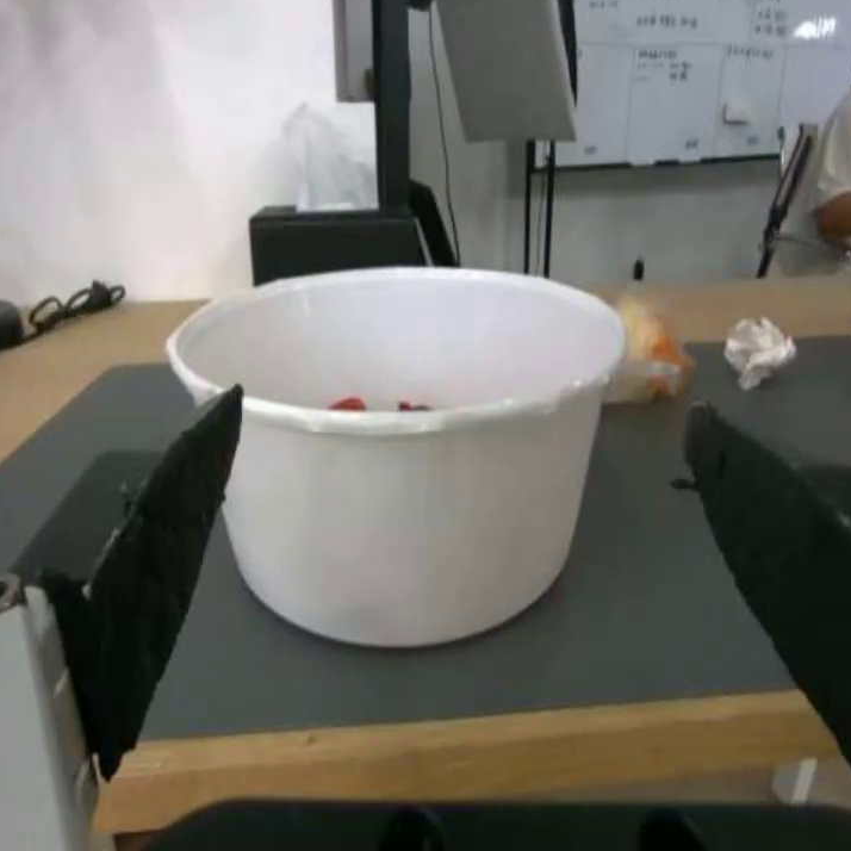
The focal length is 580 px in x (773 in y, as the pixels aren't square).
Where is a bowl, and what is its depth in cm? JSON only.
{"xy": [398, 447], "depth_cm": 21.6}
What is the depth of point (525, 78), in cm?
176.3
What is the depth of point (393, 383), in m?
0.406
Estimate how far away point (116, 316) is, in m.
0.747
